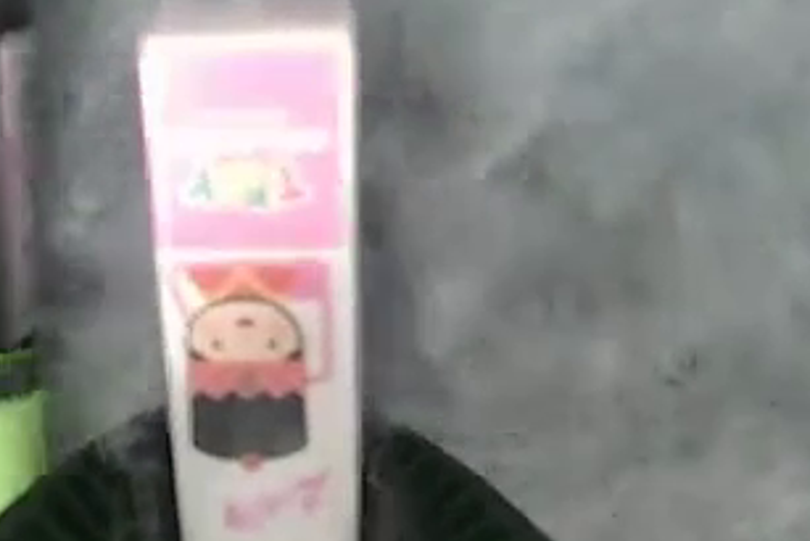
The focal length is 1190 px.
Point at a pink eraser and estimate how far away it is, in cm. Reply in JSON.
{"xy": [249, 77], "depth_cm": 8.7}
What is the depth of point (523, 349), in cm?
11.8
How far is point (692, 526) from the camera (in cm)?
12.8
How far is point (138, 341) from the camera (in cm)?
11.9
